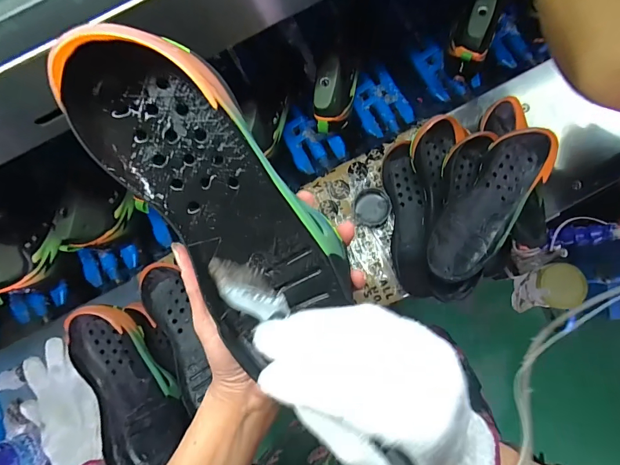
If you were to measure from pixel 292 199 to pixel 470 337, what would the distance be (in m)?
1.119

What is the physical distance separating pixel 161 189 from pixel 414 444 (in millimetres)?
200

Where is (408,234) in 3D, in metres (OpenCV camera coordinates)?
(0.159, 0.003, 0.575)

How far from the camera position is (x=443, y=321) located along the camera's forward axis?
127.5 centimetres

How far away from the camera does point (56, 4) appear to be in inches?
10.87

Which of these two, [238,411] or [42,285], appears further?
[42,285]

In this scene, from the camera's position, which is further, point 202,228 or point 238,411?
point 238,411

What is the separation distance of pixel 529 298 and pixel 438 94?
41.1cm

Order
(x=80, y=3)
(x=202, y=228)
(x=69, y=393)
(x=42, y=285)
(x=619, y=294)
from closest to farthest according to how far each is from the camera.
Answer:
(x=202, y=228)
(x=80, y=3)
(x=619, y=294)
(x=69, y=393)
(x=42, y=285)

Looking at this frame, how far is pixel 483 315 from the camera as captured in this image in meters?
1.065

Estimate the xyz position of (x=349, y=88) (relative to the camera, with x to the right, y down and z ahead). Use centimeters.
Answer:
(6.8, -24.0, 61.2)

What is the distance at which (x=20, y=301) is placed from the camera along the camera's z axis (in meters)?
0.692

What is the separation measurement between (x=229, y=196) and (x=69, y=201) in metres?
0.454

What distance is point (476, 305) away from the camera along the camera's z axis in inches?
43.57

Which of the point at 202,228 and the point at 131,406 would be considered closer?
the point at 202,228

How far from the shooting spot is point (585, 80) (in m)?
0.398

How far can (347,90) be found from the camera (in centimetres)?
60.9

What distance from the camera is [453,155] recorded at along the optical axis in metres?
0.500

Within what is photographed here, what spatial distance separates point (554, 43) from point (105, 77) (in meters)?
0.488

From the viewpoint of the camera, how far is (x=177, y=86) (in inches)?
8.71

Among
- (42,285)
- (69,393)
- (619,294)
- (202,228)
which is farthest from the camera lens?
(42,285)

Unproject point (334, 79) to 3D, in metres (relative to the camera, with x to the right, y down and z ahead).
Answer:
(0.040, -0.234, 0.562)

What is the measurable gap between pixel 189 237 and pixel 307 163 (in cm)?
45.0
